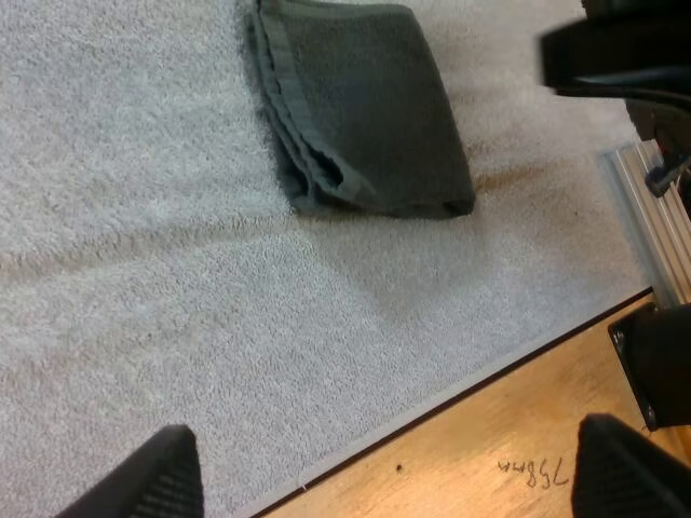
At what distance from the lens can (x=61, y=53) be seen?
327 mm

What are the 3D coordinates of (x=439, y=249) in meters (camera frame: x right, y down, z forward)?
(0.054, -0.014, 0.438)

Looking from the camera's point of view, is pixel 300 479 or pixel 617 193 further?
pixel 617 193

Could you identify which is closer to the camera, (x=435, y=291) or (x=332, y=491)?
(x=332, y=491)

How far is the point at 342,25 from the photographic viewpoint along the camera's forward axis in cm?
43.6

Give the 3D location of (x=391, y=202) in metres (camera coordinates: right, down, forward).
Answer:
(0.020, -0.042, 0.406)

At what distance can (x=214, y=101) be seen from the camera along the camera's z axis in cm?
36.9

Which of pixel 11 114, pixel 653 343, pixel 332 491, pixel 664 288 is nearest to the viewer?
pixel 11 114

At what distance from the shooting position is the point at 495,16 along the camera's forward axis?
54.8 centimetres

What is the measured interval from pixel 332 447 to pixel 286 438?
28 millimetres

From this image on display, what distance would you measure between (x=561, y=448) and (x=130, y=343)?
11.84 inches

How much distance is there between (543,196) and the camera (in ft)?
1.712

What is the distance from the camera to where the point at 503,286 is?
0.466 meters

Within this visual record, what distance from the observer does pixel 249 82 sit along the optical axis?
387 millimetres

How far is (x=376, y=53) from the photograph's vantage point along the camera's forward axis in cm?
44.0

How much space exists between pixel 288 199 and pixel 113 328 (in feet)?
0.407

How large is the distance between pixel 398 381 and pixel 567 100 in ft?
1.069

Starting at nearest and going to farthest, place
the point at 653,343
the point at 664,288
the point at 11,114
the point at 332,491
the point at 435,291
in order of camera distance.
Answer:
the point at 11,114, the point at 332,491, the point at 435,291, the point at 653,343, the point at 664,288

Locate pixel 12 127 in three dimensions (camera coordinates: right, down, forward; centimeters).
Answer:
(-15.9, -6.6, 30.4)

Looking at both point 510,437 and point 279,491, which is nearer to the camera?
point 279,491

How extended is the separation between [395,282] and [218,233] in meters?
0.118

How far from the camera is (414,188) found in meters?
0.419

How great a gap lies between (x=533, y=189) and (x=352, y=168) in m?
0.188
